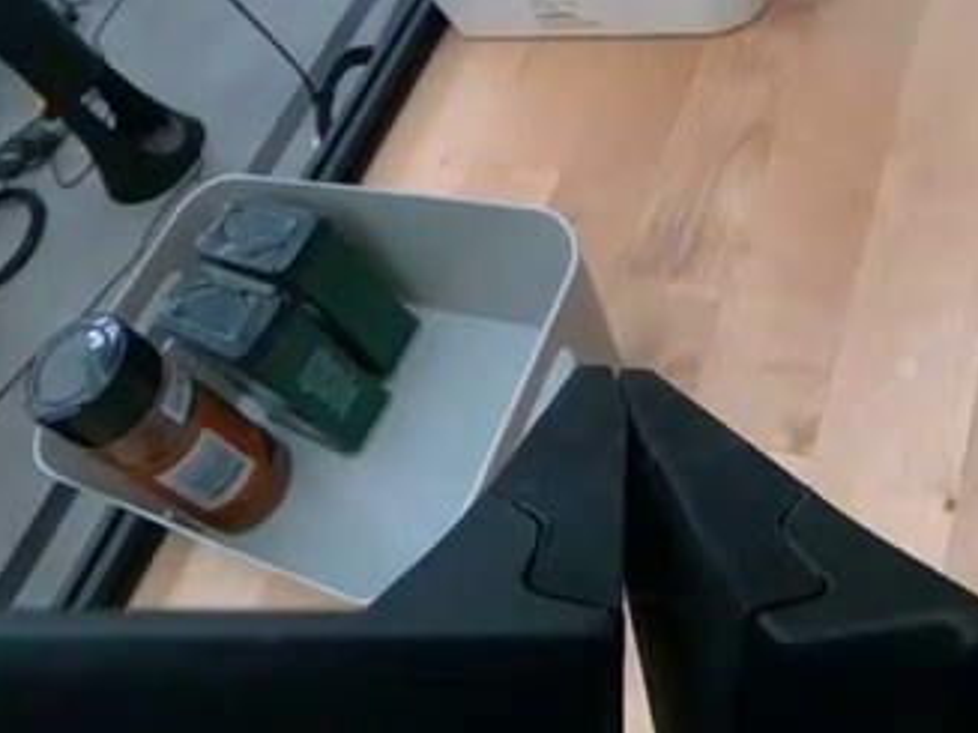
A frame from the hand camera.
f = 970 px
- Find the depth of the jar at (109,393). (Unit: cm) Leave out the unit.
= 32.5
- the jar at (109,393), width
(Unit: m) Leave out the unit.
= 0.040
